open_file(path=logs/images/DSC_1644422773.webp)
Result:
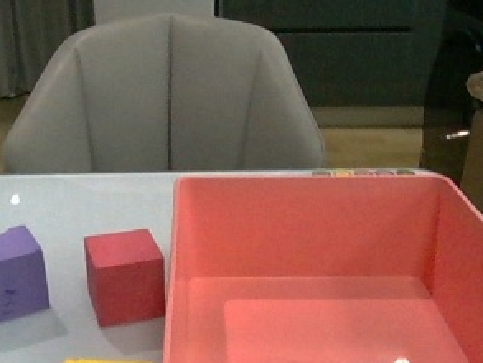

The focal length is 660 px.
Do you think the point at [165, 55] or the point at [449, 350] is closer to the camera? The point at [449, 350]
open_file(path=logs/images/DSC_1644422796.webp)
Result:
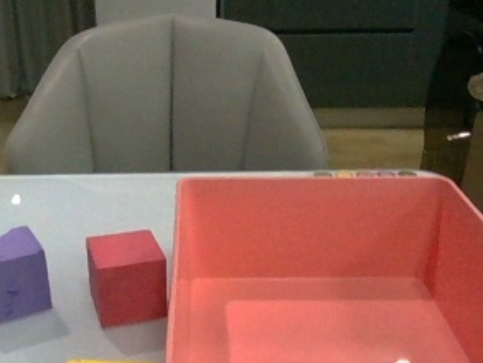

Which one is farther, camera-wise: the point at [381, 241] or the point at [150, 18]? The point at [150, 18]
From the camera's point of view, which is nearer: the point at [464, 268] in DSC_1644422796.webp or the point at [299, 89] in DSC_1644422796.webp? The point at [464, 268] in DSC_1644422796.webp
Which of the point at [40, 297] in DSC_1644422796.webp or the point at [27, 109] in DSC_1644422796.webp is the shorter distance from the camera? The point at [40, 297] in DSC_1644422796.webp
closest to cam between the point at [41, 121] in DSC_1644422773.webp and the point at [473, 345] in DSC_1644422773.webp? The point at [473, 345] in DSC_1644422773.webp
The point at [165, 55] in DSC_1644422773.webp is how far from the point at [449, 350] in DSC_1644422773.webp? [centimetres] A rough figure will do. 68cm
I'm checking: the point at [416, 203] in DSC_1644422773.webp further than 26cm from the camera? Yes
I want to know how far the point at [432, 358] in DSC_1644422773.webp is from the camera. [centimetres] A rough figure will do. 53cm
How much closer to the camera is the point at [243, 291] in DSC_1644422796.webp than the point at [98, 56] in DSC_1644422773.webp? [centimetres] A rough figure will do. 43cm
